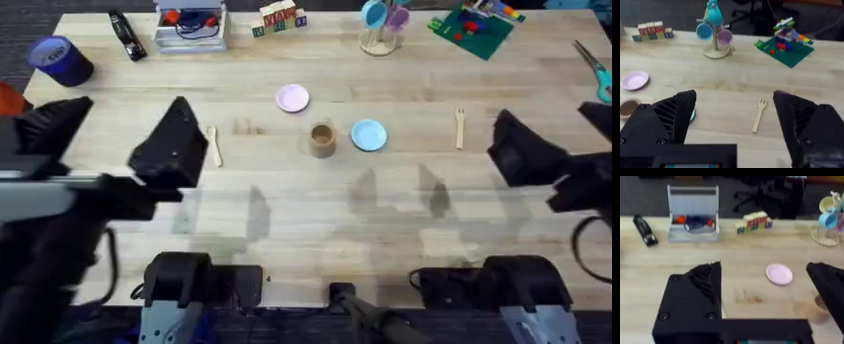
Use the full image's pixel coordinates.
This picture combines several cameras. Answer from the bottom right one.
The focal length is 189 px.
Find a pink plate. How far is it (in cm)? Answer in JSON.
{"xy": [780, 274], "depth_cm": 57.5}
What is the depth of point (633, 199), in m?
2.66
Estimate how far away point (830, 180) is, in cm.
140.8
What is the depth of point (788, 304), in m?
0.51
